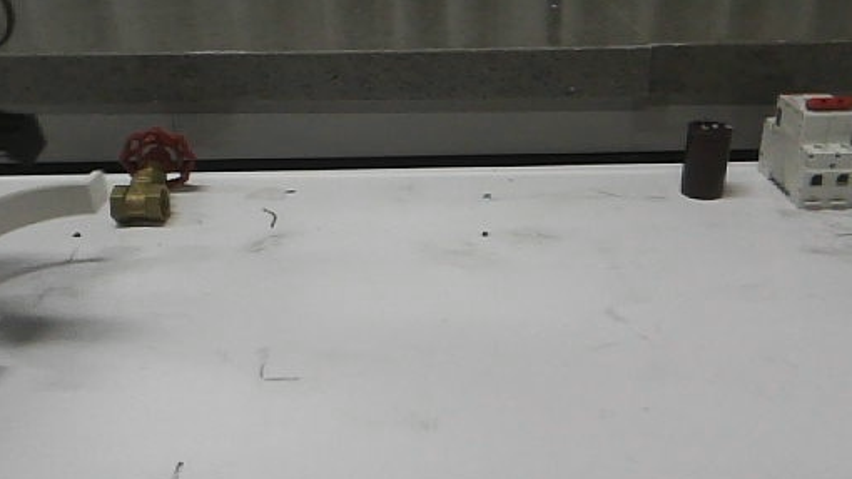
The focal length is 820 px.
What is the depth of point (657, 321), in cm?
44.7
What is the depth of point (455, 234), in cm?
55.5
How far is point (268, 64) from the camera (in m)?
0.617
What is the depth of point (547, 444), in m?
0.357
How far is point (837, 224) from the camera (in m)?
0.557
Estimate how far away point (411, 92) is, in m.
0.629
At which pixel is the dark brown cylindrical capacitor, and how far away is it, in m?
(705, 146), 0.573 m
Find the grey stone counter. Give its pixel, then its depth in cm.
(446, 52), 62.3 cm
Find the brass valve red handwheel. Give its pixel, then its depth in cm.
(157, 159), 59.9 cm
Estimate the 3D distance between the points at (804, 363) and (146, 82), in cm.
49.1
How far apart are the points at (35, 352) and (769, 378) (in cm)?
37.1
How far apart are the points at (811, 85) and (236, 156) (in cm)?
45.1
